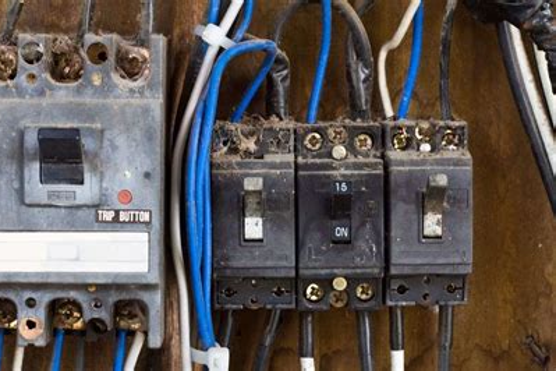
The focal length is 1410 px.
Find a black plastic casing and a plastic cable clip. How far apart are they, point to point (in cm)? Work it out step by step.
Black plastic casing: pixel (278, 243), depth ~ 75.2 cm
Plastic cable clip: pixel (215, 35), depth ~ 74.0 cm
Gap in the image plane ~ 11.5 cm
Depth gap = 75.2 - 74.0 = 1.2 cm
Total distance = sqrt(gap in the image plane**2 + depth gap**2) = sqrt(11.5**2 + 1.2**2) = 11.6 cm
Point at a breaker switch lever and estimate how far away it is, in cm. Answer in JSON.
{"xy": [435, 205], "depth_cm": 75.3}
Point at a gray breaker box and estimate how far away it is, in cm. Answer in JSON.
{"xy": [63, 208], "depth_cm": 71.6}
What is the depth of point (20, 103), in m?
0.71
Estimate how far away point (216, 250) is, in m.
0.75
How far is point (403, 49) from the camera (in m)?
0.81
